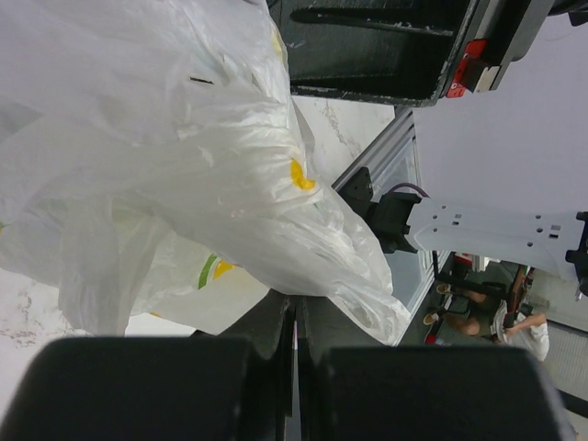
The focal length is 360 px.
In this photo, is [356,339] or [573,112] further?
[573,112]

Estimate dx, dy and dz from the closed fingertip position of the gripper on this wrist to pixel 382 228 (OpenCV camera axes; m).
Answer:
(0.121, -0.009, 0.367)

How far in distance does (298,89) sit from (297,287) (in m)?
0.065

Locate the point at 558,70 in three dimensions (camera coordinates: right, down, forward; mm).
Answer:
(401, -235, 551)

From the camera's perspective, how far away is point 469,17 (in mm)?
104

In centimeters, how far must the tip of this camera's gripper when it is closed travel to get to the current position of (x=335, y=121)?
45.3

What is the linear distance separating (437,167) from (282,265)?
783mm

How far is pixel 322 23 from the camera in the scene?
0.108 metres

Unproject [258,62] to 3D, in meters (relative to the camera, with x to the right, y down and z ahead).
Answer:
(-0.012, -0.049, 0.110)

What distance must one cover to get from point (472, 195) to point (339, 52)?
77.0 cm

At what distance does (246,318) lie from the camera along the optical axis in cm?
8.8

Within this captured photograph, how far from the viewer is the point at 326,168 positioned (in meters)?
0.572

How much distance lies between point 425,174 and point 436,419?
2.861 feet

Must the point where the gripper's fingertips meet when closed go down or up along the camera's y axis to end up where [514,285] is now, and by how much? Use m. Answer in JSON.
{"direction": "down", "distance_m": 0.463}

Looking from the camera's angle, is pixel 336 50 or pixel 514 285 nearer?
pixel 336 50

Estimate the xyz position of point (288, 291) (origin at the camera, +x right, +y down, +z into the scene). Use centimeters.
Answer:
(-0.3, 2.1, 10.8)

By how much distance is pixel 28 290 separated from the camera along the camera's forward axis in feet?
0.956

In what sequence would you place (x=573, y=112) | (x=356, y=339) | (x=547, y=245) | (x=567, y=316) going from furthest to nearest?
1. (x=567, y=316)
2. (x=573, y=112)
3. (x=547, y=245)
4. (x=356, y=339)

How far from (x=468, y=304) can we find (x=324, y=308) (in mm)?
3288

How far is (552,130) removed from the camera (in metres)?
0.604

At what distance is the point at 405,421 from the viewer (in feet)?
0.096

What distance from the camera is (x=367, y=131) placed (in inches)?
25.37

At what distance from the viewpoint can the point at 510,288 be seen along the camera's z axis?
9.042ft

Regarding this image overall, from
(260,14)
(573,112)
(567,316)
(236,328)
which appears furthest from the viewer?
(567,316)

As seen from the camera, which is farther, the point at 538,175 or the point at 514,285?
the point at 514,285

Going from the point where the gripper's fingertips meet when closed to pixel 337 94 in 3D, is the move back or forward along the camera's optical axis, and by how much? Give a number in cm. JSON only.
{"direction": "back", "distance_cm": 2.7}

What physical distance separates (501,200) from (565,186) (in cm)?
12.6
